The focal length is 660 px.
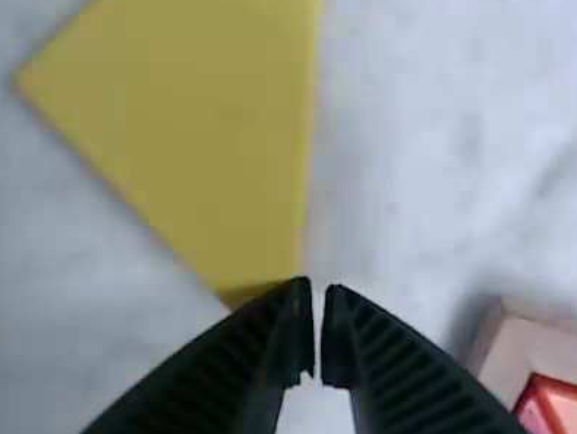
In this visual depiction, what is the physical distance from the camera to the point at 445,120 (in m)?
0.144

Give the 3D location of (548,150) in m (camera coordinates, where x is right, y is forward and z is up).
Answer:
(0.057, 0.142, 0.015)

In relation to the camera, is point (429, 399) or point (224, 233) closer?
point (429, 399)

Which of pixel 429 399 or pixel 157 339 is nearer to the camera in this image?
pixel 429 399

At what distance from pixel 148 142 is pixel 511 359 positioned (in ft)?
0.309

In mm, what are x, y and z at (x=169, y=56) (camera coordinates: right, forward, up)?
(-25, 142, 34)

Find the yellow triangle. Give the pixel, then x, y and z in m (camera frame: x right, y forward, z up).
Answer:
(198, 66), at (-0.019, 0.141, 0.032)

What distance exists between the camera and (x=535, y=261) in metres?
0.149

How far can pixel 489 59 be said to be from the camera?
0.456ft

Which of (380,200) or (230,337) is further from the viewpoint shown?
(380,200)

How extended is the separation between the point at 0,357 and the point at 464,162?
11.9 centimetres

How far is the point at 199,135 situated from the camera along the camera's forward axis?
14.5 cm

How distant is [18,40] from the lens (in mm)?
150

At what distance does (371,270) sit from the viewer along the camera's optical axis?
0.155m

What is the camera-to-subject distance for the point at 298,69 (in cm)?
13.9

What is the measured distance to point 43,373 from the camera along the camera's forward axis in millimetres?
165

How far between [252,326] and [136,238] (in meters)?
0.049

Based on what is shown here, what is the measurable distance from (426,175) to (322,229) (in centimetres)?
2.7
